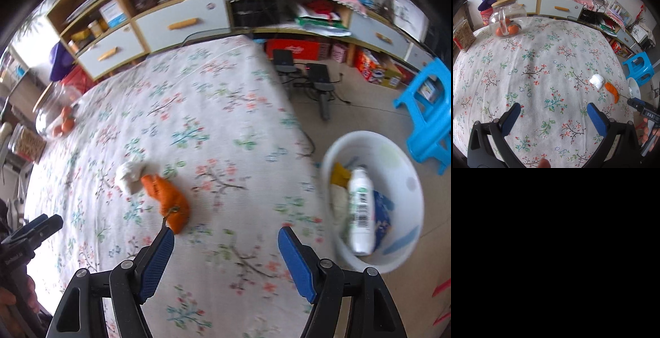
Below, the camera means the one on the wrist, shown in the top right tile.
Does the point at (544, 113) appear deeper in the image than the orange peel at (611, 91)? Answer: No.
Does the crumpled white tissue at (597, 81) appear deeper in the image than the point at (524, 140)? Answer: Yes.
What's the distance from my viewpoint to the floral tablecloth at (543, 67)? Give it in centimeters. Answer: Roughly 18.1 cm.
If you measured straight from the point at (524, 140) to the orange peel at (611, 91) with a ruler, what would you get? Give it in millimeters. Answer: Roughly 248 mm.
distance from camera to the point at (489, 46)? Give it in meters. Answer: Roughly 0.172 m.
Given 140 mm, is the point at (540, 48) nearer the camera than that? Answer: No.
